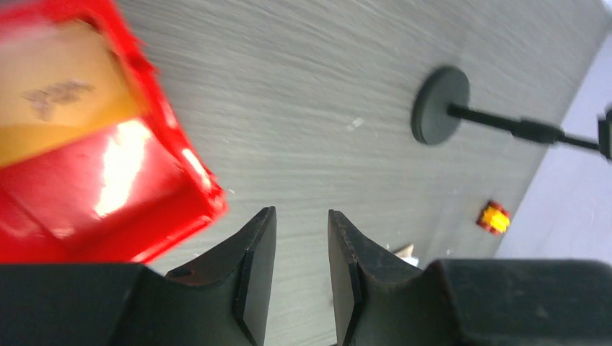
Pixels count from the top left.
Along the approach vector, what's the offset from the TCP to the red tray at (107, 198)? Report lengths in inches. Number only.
2.3
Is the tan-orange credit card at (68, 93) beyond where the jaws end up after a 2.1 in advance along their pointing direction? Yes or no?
yes
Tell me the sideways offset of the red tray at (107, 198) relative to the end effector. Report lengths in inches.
6.0 left
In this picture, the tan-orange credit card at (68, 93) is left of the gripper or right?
left
